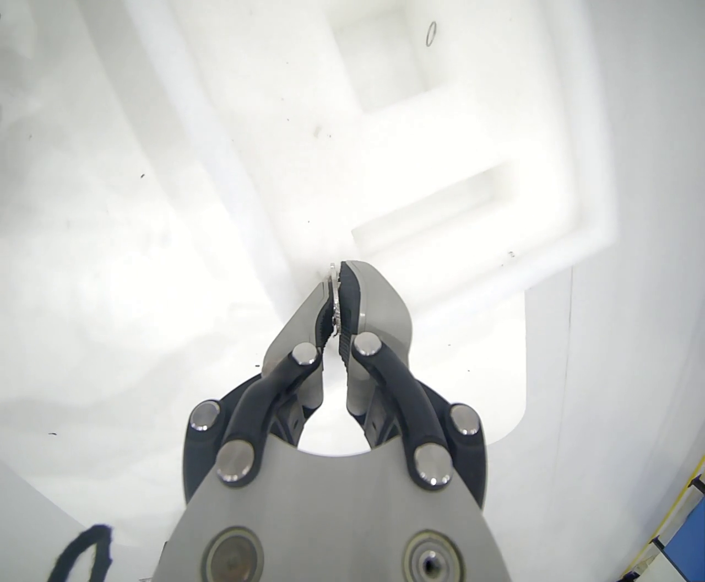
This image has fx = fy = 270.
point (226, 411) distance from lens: 7 cm
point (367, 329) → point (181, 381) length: 22 cm
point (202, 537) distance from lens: 5 cm
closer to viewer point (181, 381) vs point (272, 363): Point (272, 363)
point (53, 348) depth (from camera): 21 cm
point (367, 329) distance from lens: 9 cm
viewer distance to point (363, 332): 8 cm
